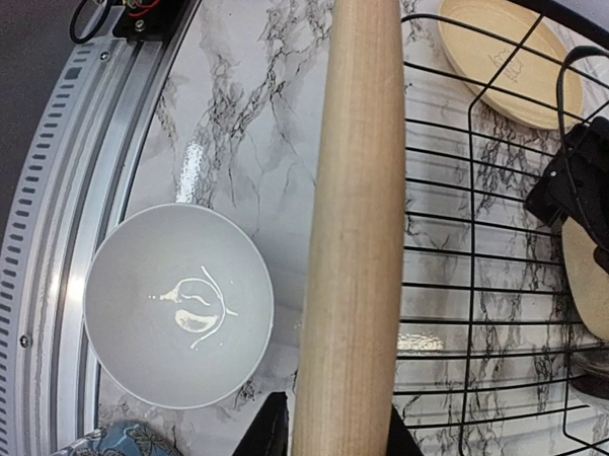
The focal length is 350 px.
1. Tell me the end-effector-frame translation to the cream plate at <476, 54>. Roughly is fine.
Looks like 18 cm right, 11 cm up and 32 cm forward.
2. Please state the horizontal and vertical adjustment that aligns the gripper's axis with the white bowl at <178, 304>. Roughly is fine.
To line the gripper up with the white bowl at <178, 304> in its own frame, it should move 10 cm left and 7 cm down.
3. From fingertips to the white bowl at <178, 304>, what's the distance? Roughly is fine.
I estimate 17 cm.
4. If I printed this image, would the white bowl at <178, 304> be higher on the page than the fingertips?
Yes.
